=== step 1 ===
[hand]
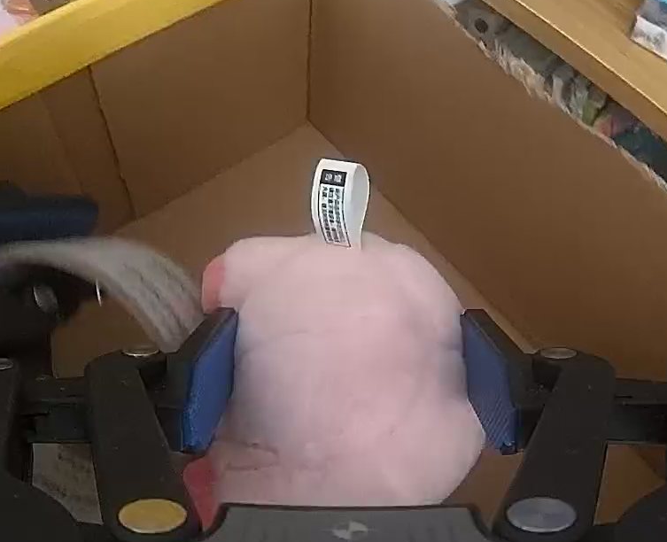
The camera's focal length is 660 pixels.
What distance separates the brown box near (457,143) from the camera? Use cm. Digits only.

22.0

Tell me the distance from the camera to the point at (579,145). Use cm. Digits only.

17.4

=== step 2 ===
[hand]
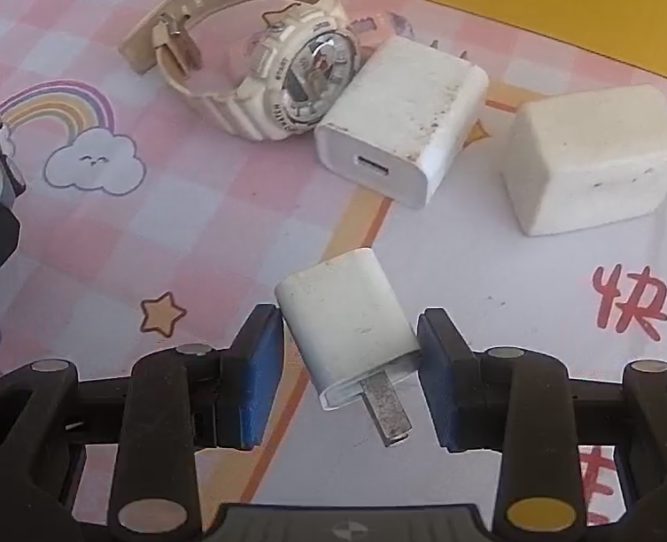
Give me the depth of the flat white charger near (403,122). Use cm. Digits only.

21.1

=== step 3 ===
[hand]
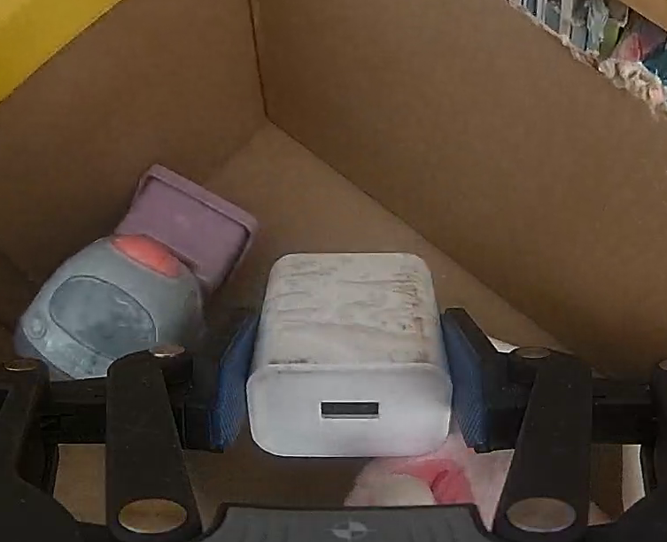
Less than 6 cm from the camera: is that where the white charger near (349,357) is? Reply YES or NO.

NO

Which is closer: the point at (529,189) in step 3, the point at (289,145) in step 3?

point at (529,189) in step 3

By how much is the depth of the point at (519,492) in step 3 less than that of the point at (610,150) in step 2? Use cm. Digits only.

12.0

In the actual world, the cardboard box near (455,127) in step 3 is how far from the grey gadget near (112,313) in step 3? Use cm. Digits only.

8.7

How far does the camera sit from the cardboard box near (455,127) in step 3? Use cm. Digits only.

14.5

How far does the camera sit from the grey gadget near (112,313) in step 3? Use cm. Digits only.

14.1

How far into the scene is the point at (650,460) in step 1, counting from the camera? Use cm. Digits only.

22.7

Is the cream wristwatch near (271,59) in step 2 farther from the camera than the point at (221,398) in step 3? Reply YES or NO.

YES

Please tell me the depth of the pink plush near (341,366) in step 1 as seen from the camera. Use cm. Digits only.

12.4

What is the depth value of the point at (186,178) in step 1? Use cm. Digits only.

28.3

